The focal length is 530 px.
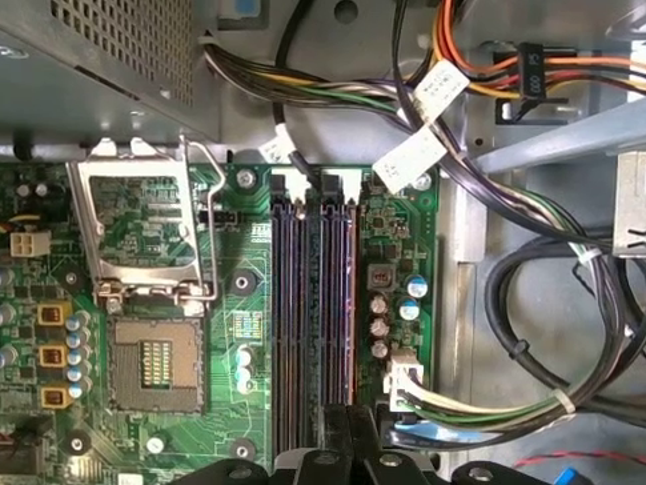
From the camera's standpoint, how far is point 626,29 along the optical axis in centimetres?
19.5

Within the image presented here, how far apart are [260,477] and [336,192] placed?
4.84 inches

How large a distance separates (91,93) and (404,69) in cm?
13.8

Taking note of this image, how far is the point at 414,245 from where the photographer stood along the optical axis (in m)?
0.22

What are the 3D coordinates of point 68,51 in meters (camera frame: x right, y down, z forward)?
(-0.049, -0.037, 0.100)

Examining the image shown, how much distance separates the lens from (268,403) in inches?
8.91

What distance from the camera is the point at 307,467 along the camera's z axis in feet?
0.36

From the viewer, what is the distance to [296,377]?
0.719 ft

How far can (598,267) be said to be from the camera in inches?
7.22

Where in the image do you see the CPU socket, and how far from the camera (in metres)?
(156, 365), 0.226 metres

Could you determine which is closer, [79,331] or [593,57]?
[593,57]

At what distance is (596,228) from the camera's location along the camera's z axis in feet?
0.72

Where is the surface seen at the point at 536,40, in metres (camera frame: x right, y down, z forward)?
(0.083, -0.078, 0.207)

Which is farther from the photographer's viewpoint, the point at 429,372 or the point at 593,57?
the point at 429,372

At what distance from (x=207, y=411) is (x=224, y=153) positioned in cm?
11.3

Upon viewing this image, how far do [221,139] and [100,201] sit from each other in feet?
0.19

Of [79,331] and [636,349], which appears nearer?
[636,349]

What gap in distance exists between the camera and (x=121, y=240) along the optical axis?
0.734 ft
